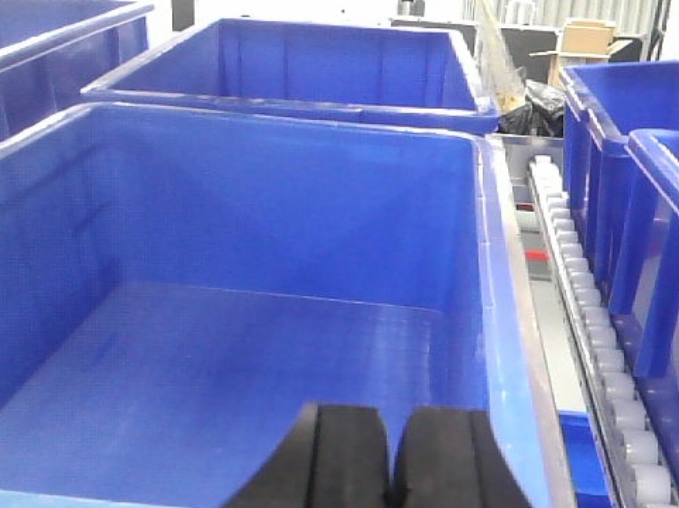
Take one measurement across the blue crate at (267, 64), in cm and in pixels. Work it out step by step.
Physical span ≈ 34.4 cm
Opposite edges: (145, 54), (479, 83)
Apparent span = √((479 − 145)² + (83 − 54)²) = 335 px
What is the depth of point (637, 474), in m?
0.477
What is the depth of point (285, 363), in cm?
54.1
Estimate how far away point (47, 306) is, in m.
0.510
